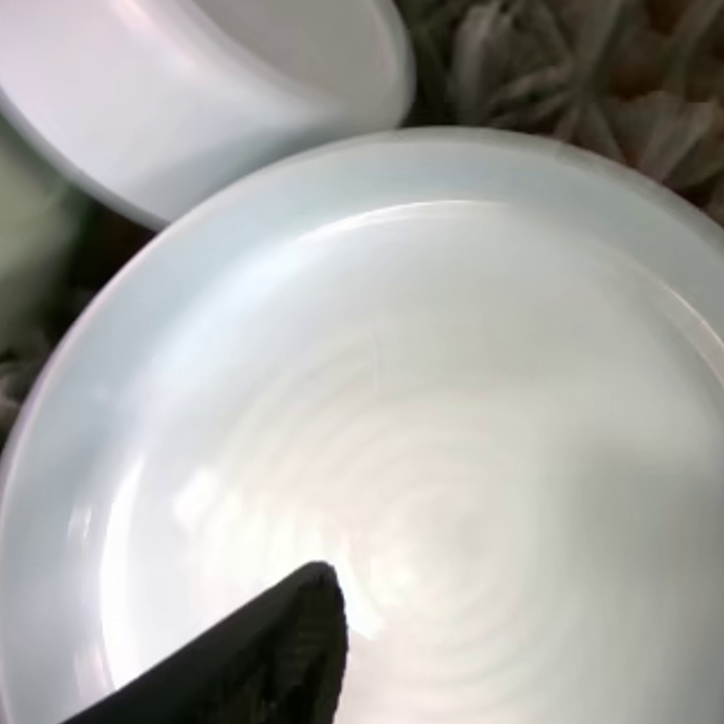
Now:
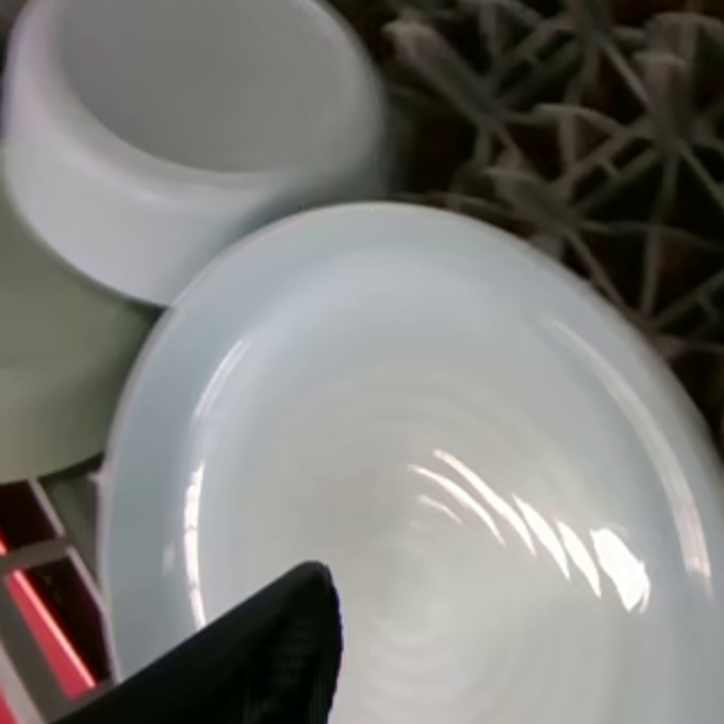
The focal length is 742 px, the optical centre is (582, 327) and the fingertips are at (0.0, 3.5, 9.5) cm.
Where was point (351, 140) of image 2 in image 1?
[390, 97]
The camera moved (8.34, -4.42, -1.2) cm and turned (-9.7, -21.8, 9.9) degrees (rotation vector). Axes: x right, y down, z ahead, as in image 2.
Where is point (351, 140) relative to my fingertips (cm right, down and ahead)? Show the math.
Match in image 1: (390, 97)
Lens distortion: small
Without the rotation = (390, 97) rotated by (9.7, 21.8, -9.9) degrees = (624, -25)
Shift in x = 624 − 351 = 273 px
Pixels from centre = 624 − 582 = 42 px
Depth = (focal length × move right − pixels from centre × move ahead) ÷ shift = (742 × 8.34 − 42 × (-1.2)) ÷ 273 = (6188.28 − (-50.4)) ÷ 273 = 6238.68 ÷ 273 = 22.9 cm
Right of the camera = (x − centre x) × depth ÷ focal length = (351 − 582) × 22.9 ÷ 742 = -7.1 cm
Down from the camera = (y − centre y) × depth ÷ focal length = (140 − 327) × 22.9 ÷ 742 = -5.8 cm
From the fingertips = (right, down, depth) − fingertips = (-7.1, -5.8, 22.9) − (0.0, 3.5, 9.5) = (-7.1, -9.3, 13.4) cm
Is that point where the fingertips would close? no
